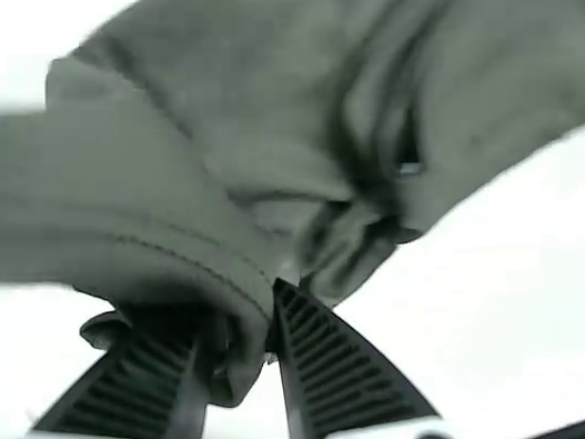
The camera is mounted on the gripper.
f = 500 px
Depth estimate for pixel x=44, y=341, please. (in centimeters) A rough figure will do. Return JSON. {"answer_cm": 25}
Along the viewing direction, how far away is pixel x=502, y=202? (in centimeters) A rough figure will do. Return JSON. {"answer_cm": 23}
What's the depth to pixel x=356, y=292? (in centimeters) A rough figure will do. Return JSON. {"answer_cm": 24}
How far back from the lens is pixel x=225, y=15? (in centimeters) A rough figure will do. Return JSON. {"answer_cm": 17}
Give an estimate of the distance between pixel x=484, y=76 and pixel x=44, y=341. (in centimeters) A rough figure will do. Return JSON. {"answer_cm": 23}
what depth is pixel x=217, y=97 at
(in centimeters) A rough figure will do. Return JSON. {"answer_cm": 18}
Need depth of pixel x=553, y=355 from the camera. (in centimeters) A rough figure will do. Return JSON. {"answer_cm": 26}
